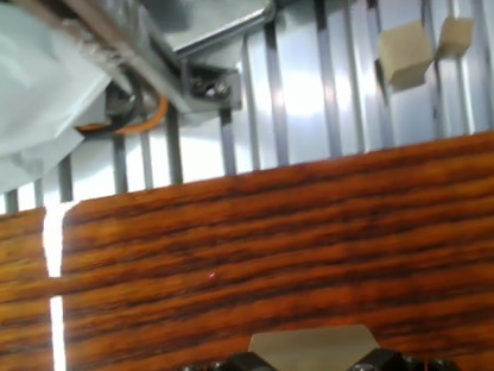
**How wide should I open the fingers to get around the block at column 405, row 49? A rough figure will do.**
Somewhere near 4 centimetres.

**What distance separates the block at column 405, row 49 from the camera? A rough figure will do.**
About 38 centimetres from the camera.

